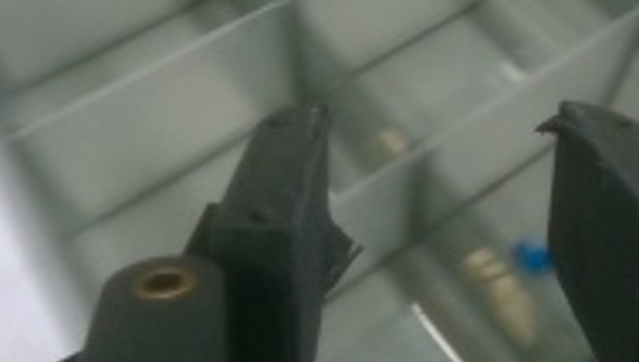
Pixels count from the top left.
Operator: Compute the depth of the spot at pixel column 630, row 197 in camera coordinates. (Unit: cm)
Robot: It's roughly 7.3 centimetres from the lens.
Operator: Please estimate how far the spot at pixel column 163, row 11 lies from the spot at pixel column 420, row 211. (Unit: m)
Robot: Best guess: 0.099 metres.
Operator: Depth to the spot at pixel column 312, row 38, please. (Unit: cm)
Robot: 16.0 centimetres.
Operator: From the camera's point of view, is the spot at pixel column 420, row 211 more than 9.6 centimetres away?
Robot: Yes.
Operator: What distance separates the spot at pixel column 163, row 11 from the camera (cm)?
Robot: Its depth is about 21.0 centimetres.
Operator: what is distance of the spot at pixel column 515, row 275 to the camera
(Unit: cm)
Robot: Its depth is about 16.9 centimetres.
